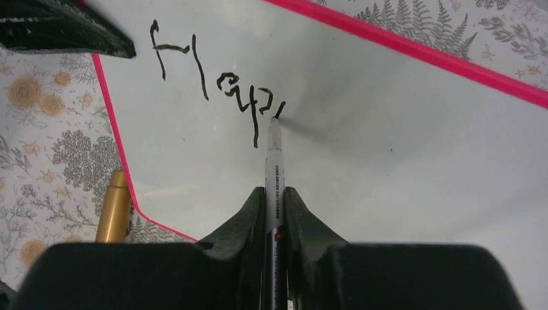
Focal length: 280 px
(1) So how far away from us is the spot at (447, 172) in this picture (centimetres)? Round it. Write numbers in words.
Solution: Sixteen centimetres.
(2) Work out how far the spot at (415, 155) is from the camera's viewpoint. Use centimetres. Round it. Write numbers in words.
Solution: Sixteen centimetres.
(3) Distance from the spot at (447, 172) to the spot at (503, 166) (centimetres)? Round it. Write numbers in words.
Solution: Three centimetres.
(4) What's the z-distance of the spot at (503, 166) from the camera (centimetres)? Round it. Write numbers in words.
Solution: Fifteen centimetres.
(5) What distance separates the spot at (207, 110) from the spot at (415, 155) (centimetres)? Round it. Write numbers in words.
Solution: Thirteen centimetres.
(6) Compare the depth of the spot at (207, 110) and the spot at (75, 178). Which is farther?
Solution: The spot at (75, 178).
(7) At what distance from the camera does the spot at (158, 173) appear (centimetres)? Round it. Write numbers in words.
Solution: Twenty-six centimetres.
